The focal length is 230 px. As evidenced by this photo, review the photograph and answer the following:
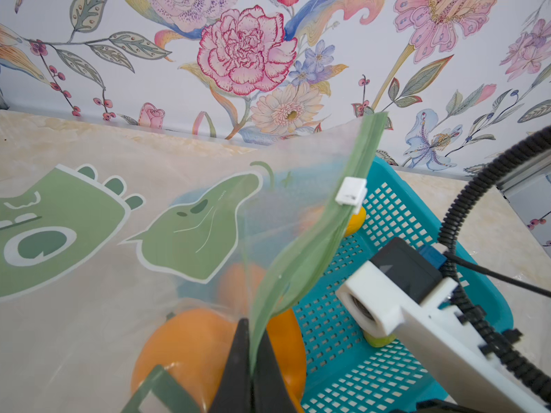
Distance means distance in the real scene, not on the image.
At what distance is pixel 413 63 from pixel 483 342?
1.433ft

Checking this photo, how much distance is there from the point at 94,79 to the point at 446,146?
0.752 meters

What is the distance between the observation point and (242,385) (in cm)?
6.3

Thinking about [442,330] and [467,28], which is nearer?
[442,330]

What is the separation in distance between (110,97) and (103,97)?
13mm

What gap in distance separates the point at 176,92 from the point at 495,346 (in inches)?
18.63

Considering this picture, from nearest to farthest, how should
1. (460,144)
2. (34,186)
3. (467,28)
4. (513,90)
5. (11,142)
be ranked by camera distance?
(34,186), (11,142), (467,28), (513,90), (460,144)

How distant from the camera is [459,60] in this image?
428 mm

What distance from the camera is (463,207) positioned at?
142 mm

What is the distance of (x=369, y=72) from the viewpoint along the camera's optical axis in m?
0.422

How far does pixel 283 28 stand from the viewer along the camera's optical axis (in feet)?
1.139

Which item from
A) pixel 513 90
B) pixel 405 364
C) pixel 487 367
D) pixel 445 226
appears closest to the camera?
pixel 487 367

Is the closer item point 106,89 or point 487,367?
point 487,367

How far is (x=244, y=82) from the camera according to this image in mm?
404

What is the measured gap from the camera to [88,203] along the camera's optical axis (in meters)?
0.316

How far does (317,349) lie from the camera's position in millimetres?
307

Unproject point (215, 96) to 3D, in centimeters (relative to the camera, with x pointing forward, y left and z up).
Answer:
(41.7, 11.3, 19.1)

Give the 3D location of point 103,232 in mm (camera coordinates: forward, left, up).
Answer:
(303, 243, -34)

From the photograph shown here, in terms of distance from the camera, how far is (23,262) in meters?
0.259

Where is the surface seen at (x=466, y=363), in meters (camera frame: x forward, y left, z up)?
(0.112, -0.082, -0.064)

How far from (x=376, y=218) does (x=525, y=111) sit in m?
0.428

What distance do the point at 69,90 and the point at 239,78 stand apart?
0.306 m

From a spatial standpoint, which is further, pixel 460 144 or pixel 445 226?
pixel 460 144
